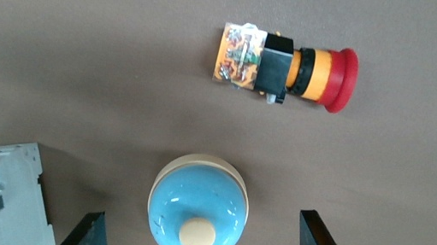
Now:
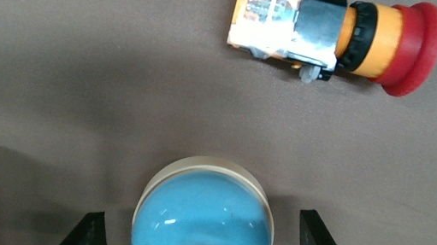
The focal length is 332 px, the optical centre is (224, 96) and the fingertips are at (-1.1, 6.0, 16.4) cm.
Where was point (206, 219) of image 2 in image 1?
[199, 197]
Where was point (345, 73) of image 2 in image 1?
[298, 95]
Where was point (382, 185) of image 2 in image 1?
[328, 173]
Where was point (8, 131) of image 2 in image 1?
[58, 137]
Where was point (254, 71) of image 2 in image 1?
[234, 93]
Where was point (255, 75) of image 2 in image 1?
[234, 96]
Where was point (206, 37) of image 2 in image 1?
[199, 69]
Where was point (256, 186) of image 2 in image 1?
[235, 174]
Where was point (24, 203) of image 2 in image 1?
[70, 188]
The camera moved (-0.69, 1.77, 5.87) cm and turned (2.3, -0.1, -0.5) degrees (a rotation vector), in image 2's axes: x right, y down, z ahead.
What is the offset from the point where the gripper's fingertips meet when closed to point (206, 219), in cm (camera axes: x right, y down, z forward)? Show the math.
Match in image 1: (199, 197)
Lens distortion: small
Without the rotation = (199, 197) rotated by (-2.3, 0.1, 0.5) degrees = (198, 212)
Parallax in x = 198 - 206 = -8 px, too small to triangulate
Depth ~ 12.4 cm
Right of the camera = (x - centre x) * depth / focal length = (206 - 224) * 12.4 / 332 = -0.7 cm
Down from the camera = (y - centre y) * depth / focal length = (219 - 96) * 12.4 / 332 = 4.6 cm
From the fingertips = (right, down, depth) - fingertips = (-0.7, 4.6, 12.4) - (-1.1, 6.0, 16.4) = (0.4, -1.4, -4.0) cm
Between the fingers? no
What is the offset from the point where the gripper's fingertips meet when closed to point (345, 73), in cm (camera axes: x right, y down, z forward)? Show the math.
Match in image 1: (298, 95)
Lens distortion: small
Without the rotation = (298, 95) rotated by (-2.3, 0.1, 0.5) degrees = (299, 109)
Parallax in x = 299 - 345 = -46 px
Pixels from centre = 299 - 224 = 75 px
Depth = (focal length * move right - pixels from centre * move ahead) / parallax = (332 * (-0.69) - 75 * 5.87) / (-46) = (-229.08 - 440.25) / (-46) = -669.33 / (-46) = 14.6 cm
Right of the camera = (x - centre x) * depth / focal length = (345 - 224) * 14.6 / 332 = 5.3 cm
Down from the camera = (y - centre y) * depth / focal length = (73 - 96) * 14.6 / 332 = -1.0 cm
From the fingertips = (right, down, depth) - fingertips = (5.3, -1.0, 14.6) - (-1.1, 6.0, 16.4) = (6.4, -7.0, -1.8) cm
Between the fingers? no
